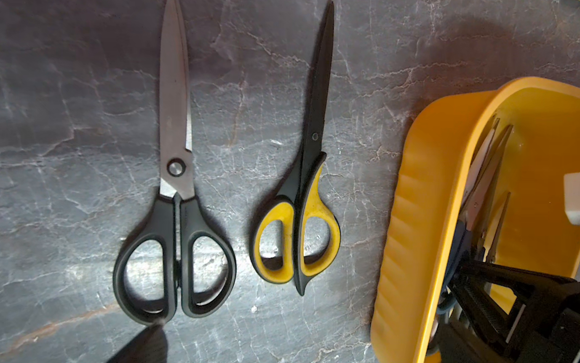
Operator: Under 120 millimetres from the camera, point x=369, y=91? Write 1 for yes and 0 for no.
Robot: 0
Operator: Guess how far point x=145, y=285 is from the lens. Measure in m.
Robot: 0.177 metres
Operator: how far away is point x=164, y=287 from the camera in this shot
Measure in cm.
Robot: 17.1 centimetres
